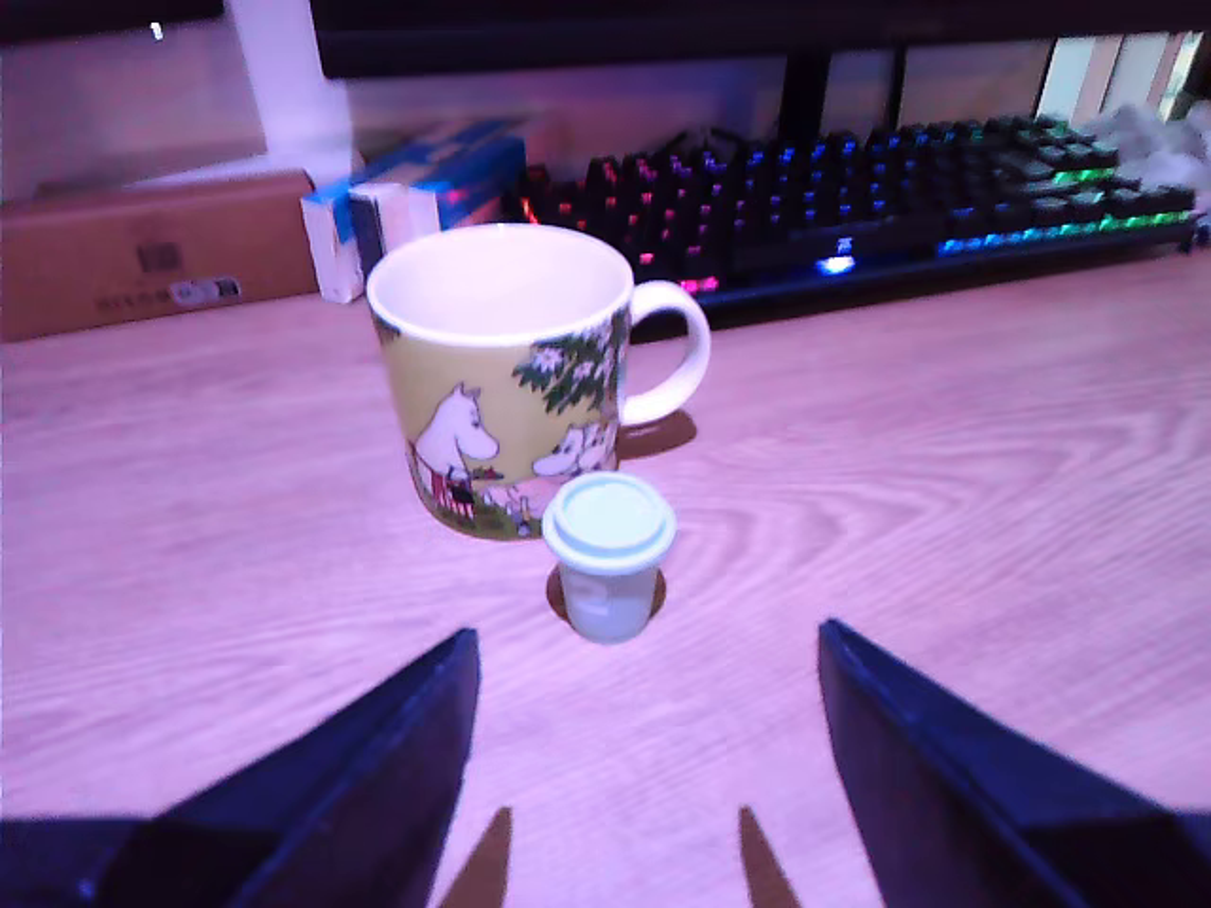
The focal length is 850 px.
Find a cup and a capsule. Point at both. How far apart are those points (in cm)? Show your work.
Cup: pixel (502, 369), depth ≈ 23.8 cm
Capsule: pixel (606, 557), depth ≈ 22.4 cm
Difference in the image plane ≈ 5.9 cm
Depth difference = 23.8 - 22.4 = 1.4 cm
Total distance = sqrt(difference in the image plane^2 + depth difference^2) = sqrt(5.9^2 + 1.4^2) = 6.1 cm
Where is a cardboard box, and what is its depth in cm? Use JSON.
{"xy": [154, 248], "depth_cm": 38.9}
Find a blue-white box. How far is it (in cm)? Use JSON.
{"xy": [407, 190], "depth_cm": 40.8}
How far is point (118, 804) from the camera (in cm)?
20.7
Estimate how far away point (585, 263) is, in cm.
29.0
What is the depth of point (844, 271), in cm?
40.4
